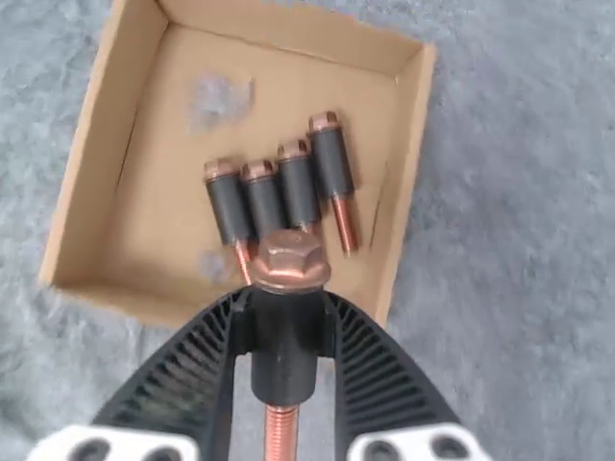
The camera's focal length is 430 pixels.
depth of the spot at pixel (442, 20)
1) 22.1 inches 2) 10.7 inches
2
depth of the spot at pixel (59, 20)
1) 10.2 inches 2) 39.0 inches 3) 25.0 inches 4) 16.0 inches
1
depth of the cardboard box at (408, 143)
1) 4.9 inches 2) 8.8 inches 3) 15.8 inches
2
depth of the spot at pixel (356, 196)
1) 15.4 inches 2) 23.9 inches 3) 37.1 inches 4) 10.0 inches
4
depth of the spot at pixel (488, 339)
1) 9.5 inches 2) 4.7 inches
1
